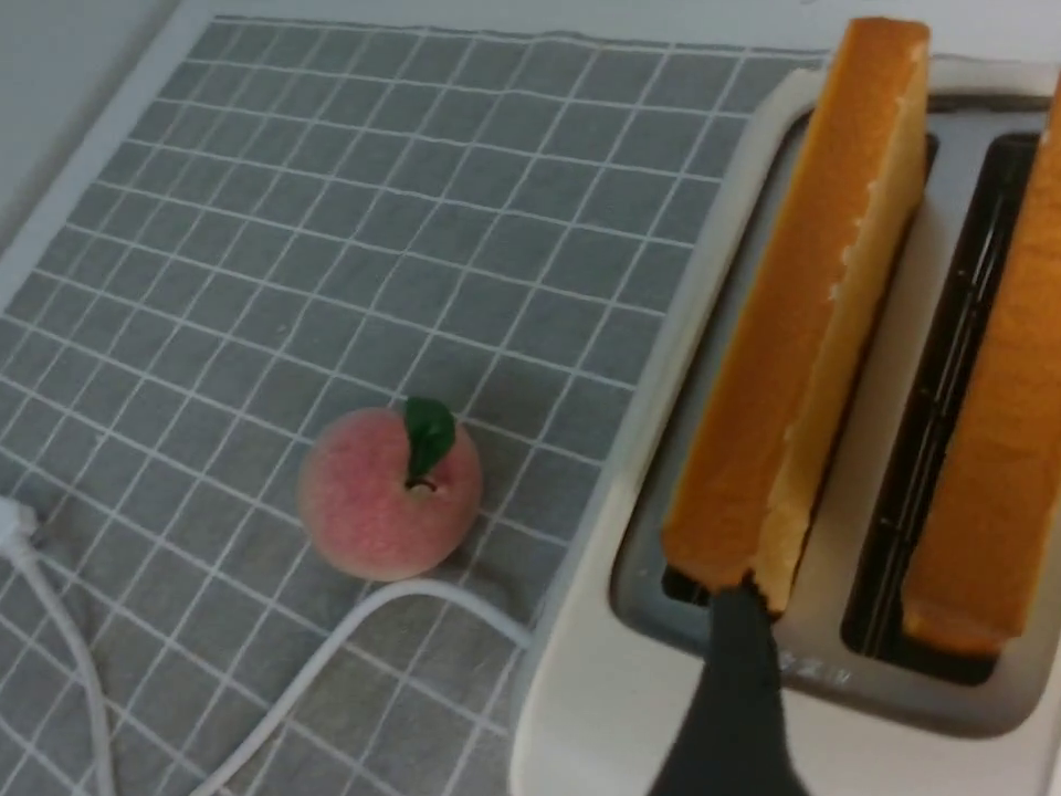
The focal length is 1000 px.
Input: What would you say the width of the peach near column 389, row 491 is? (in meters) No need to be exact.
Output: Approx. 0.08 m.
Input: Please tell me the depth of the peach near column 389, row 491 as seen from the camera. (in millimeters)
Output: Approx. 422 mm.
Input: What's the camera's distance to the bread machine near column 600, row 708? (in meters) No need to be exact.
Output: Approx. 0.22 m.
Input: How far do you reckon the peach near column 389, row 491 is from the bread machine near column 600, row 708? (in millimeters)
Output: Approx. 226 mm.
